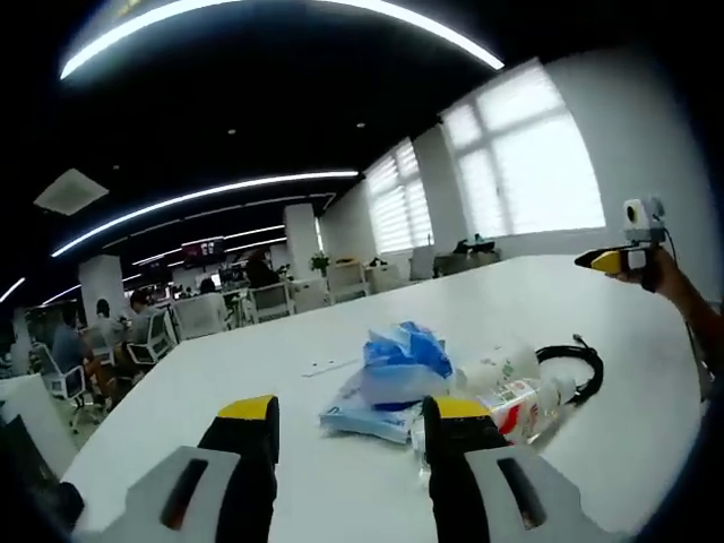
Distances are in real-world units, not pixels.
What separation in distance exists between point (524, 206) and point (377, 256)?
11.042 ft

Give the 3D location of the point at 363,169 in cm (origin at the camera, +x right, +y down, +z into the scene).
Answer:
(14.3, -242.8, 452.1)

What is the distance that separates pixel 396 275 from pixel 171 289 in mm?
3442

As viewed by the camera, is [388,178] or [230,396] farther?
[388,178]

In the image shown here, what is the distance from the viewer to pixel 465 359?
0.348 metres

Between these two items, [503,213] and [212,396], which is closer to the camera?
[212,396]

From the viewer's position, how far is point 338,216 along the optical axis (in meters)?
5.800

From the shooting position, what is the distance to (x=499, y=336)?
15.43 inches

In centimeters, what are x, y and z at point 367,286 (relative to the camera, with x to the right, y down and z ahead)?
(13.7, 0.0, 318.6)

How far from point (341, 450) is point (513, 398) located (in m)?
0.177

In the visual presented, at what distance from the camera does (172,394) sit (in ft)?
1.152

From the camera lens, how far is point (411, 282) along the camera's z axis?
289.9 centimetres

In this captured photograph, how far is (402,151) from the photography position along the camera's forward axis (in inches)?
132.90

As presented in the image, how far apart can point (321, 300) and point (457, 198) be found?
2.205 meters

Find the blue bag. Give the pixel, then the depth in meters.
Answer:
[398,364], 0.254 meters

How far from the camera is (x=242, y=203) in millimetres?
4773

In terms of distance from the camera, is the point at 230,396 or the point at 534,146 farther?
the point at 534,146

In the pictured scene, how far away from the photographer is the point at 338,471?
18.0 centimetres
